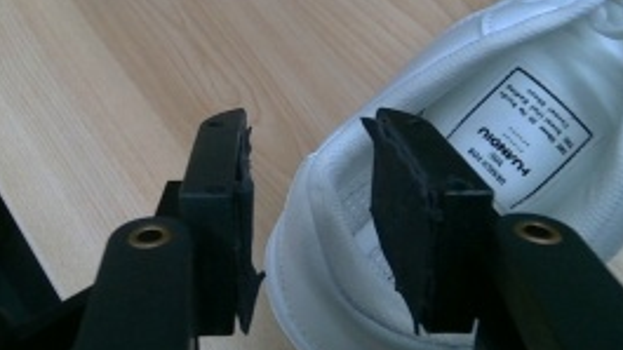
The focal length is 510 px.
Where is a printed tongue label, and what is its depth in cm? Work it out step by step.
Position in the image: (518, 137)
Opposite edges: (479, 103), (551, 174)
Apparent size = √((551 − 479)² + (174 − 103)²) = 101 px
Real size ≈ 3.4 cm
Distance = focal length × real size / apparent size = 510 × 3.4 / 101 = 17.2 cm
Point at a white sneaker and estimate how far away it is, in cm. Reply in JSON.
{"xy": [584, 85], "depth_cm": 17.5}
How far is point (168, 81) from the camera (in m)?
0.26
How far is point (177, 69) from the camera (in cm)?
26.3
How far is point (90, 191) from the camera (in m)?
0.24
